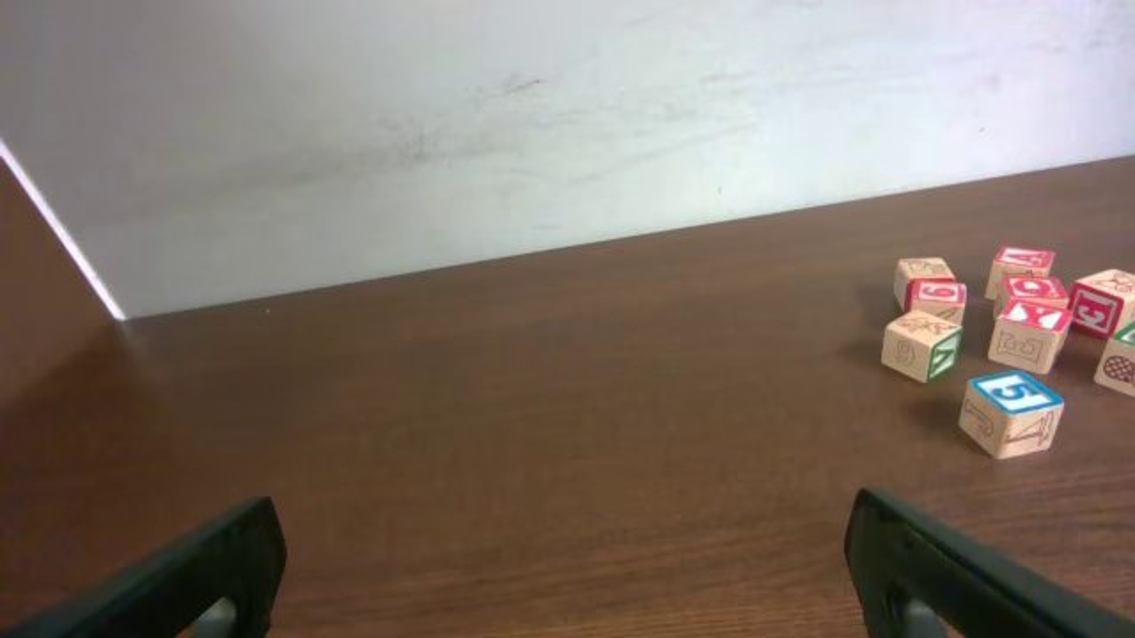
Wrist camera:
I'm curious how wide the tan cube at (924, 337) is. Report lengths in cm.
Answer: About 4 centimeters across.
